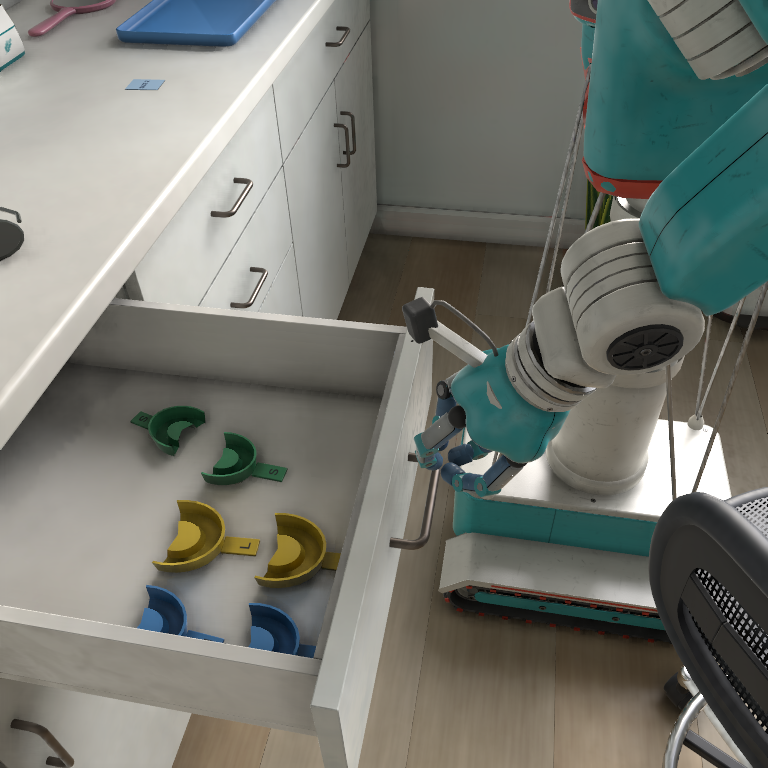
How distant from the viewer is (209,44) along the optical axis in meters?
1.15

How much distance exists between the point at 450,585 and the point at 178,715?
1.585 feet

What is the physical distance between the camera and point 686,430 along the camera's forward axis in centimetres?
134.4

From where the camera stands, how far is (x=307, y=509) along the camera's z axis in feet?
2.35

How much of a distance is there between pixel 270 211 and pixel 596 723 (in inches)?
40.04

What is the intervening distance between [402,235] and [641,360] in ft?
6.30

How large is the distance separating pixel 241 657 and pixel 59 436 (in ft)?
1.34

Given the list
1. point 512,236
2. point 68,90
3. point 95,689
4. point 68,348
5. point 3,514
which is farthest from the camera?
point 512,236

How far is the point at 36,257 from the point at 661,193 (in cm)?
60.8

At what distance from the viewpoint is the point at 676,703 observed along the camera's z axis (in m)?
1.19

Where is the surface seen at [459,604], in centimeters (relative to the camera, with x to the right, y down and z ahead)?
(13.9, 40.7, 134.5)

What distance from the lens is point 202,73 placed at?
42.30 inches

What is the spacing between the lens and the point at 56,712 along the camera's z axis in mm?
763

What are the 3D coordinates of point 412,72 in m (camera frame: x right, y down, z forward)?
(0.076, -0.828, 1.940)

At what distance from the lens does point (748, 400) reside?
1724 mm

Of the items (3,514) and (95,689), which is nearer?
(95,689)

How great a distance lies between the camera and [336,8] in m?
1.53

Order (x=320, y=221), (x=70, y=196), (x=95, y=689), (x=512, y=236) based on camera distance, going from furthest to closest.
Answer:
1. (x=512, y=236)
2. (x=320, y=221)
3. (x=70, y=196)
4. (x=95, y=689)

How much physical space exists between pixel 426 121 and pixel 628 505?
126.3 cm

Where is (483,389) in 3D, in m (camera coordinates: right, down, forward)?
(0.066, 0.004, 0.486)

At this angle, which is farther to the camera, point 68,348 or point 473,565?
point 473,565

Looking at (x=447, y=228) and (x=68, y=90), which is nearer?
(x=68, y=90)

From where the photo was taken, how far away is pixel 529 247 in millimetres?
2213
